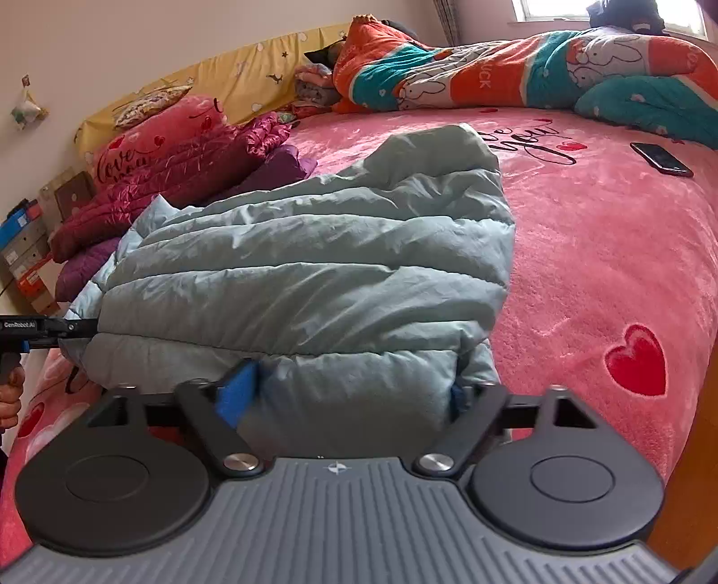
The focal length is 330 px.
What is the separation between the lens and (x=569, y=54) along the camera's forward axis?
462 mm

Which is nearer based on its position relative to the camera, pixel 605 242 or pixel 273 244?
pixel 273 244

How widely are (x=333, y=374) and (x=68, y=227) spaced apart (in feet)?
2.161

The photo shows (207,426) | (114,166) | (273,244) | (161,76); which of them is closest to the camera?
(207,426)

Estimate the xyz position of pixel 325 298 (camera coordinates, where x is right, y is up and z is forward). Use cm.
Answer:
(-0.4, -0.5, 11.6)

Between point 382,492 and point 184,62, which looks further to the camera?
point 184,62

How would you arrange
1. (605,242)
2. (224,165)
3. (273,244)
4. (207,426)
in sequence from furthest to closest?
(224,165), (605,242), (273,244), (207,426)

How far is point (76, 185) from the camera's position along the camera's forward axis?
1363 mm

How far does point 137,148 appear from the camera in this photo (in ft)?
3.632

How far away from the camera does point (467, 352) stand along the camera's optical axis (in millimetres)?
105

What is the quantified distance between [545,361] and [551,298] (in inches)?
1.81

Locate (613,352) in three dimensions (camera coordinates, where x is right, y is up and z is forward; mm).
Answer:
(138, -34, 121)

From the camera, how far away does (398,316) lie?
0.106 metres

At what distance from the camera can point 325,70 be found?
1463mm

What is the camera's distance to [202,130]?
1186mm

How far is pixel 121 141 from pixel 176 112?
26.8 centimetres

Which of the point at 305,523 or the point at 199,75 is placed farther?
the point at 199,75

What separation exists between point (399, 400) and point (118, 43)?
215.2 centimetres

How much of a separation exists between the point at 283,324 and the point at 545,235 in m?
0.201

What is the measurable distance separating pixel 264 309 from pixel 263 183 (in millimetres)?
372

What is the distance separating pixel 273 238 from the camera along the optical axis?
0.138 metres

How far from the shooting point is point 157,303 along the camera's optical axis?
0.478 ft

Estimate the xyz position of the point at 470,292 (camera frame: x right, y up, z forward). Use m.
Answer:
(0.046, -0.003, 0.110)
